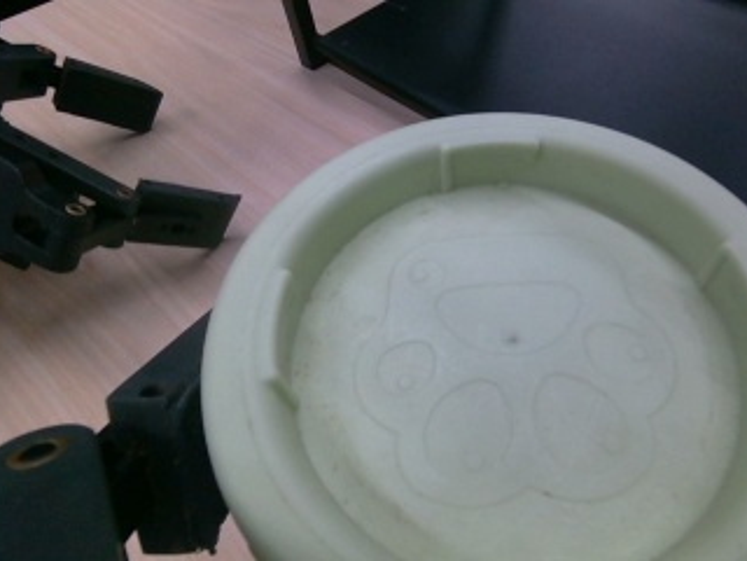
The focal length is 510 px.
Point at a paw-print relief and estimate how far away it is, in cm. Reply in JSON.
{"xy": [517, 375], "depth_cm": 7.1}
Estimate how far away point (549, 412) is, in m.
0.068
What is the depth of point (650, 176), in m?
0.081
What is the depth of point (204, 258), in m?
0.209
